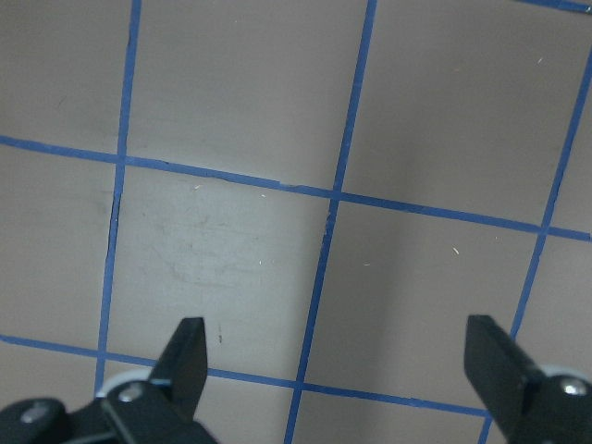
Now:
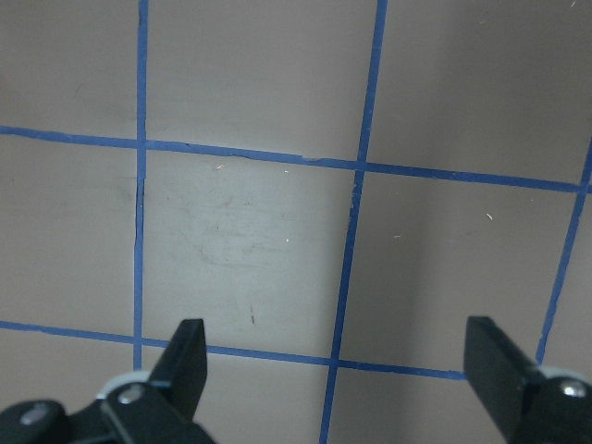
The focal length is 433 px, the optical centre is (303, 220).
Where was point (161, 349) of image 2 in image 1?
[125, 364]
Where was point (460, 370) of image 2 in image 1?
[422, 398]
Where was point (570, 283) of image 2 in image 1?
[528, 319]
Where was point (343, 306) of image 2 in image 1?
[311, 330]
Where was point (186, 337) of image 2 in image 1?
on the gripper
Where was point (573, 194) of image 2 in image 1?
[535, 235]
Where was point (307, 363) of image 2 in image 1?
[272, 385]
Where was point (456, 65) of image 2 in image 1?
[431, 106]
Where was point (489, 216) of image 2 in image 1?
[456, 251]
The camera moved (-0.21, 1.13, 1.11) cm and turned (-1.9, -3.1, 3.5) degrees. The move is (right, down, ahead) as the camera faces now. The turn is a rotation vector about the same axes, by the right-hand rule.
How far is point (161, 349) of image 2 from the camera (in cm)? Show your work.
Match in image 1: (125, 364)
Lens distortion: small
With the camera's turn undone = (125, 364) rotated by (1.9, 3.1, -3.5) degrees = (162, 355)
Parallax in y = 355 − 349 = 6 px, too small to triangulate
Depth ≈ 52.8 cm
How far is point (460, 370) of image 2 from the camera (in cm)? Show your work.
Match in image 1: (422, 398)
Lens distortion: small
With the camera's turn undone = (422, 398) rotated by (1.9, 3.1, -3.5) degrees = (456, 376)
Parallax in y = 376 − 370 = 6 px, too small to triangulate
Depth ≈ 52.0 cm
